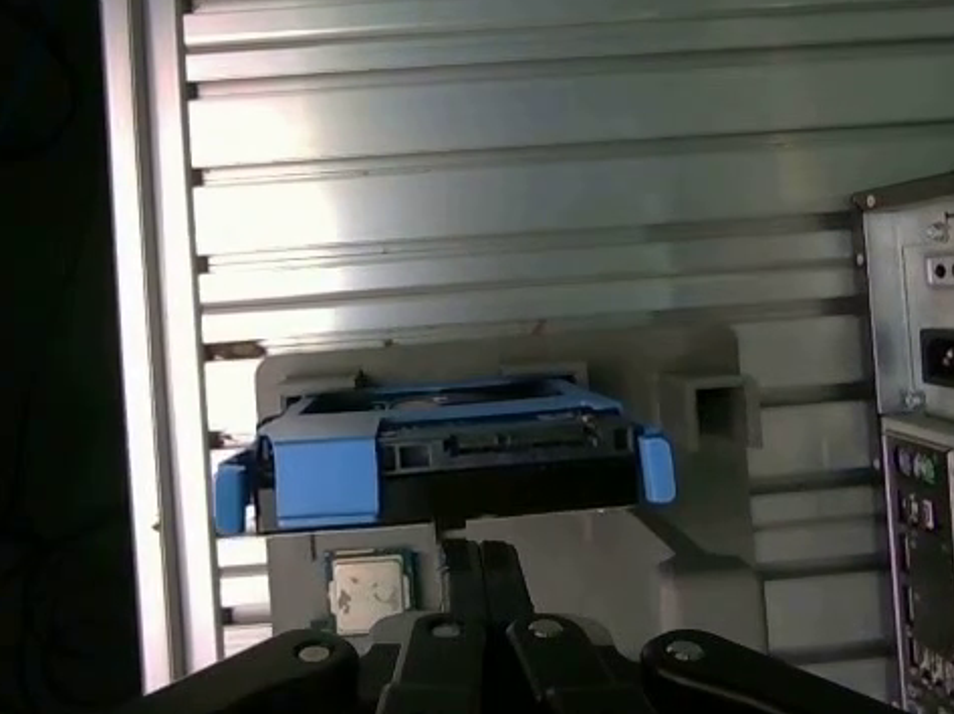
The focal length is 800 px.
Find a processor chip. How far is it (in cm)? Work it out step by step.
Location: (368, 581)
Opposite edges: (329, 593), (410, 593)
Apparent size = 410 - 329 = 81 px
Physical size ≈ 3.4 cm
Distance = focal length · physical size / apparent size = 800 · 3.4 / 81 = 33.6 cm
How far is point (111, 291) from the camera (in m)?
1.181
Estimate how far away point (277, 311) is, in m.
0.363
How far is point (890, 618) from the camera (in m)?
0.364
